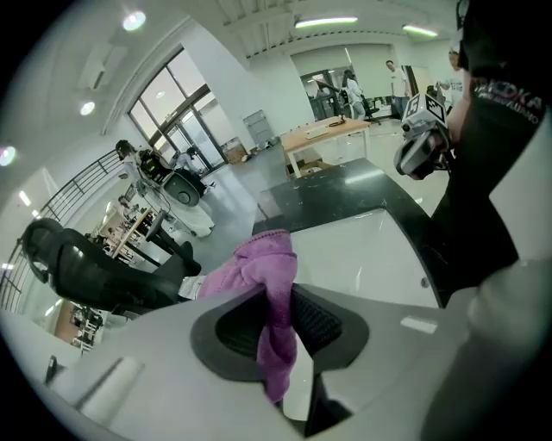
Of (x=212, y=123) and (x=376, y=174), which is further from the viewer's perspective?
(x=212, y=123)

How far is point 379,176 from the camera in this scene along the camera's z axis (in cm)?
37.1

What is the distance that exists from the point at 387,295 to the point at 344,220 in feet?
0.68

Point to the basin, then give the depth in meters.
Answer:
(371, 251), 0.251 meters

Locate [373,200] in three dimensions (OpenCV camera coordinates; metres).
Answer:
(0.283, -0.058, 0.325)

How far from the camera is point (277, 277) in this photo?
0.10 m

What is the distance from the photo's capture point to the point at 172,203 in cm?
130.9

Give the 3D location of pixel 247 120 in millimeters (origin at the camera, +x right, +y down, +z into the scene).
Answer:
(-815, -2957, 3239)

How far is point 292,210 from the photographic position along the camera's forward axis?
0.44 meters

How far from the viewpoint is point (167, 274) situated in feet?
2.04

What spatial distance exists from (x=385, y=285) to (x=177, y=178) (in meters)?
1.75

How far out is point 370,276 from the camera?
0.722 ft

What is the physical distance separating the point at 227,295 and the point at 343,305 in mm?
78

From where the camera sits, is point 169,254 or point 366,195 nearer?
point 366,195

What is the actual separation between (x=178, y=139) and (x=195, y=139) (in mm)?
654

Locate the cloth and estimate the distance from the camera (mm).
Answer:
(274, 294), 98 mm

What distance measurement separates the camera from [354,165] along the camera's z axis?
462 mm

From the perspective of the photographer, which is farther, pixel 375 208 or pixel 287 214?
pixel 287 214

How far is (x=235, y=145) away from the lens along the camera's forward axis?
396.9 cm
